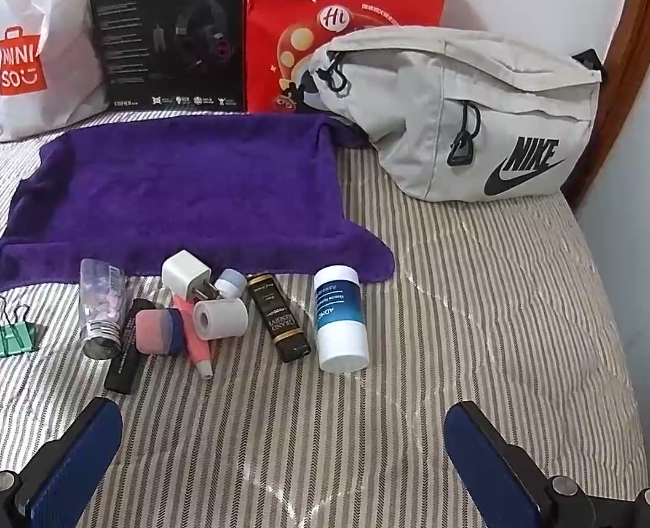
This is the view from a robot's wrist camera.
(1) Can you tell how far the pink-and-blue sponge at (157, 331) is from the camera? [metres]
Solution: 0.251
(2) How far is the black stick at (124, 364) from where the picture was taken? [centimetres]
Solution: 24.3
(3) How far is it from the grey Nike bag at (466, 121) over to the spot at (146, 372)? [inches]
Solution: 14.0
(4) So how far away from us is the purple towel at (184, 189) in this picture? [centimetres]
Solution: 37.3
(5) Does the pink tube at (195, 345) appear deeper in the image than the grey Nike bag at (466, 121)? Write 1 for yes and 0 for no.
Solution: 0
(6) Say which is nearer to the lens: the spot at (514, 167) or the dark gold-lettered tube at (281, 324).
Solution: dark gold-lettered tube at (281, 324)
